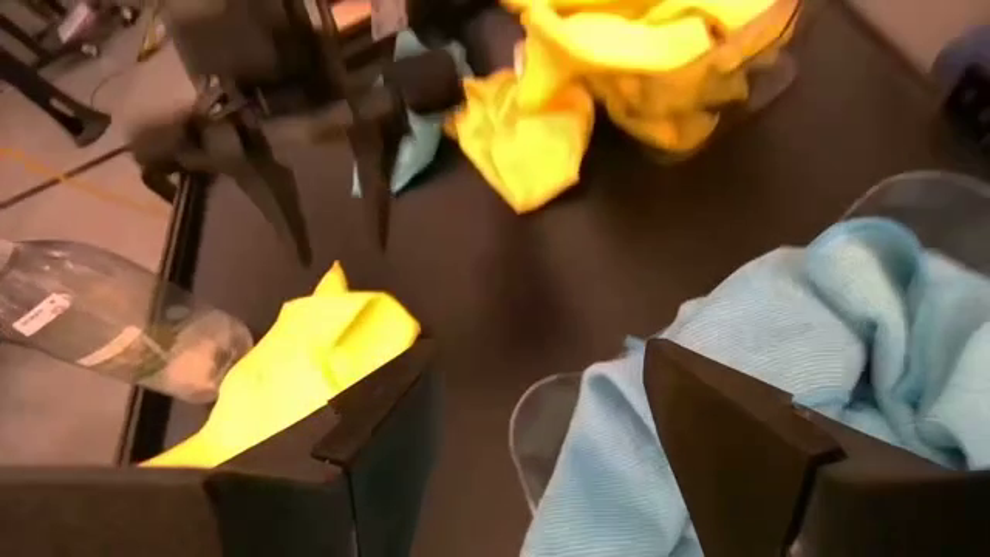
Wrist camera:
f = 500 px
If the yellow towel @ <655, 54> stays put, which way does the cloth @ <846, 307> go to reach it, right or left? left
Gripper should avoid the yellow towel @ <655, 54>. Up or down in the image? down
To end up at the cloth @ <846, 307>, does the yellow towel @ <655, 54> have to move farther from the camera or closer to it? closer
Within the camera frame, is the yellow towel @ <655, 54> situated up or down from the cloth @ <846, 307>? up
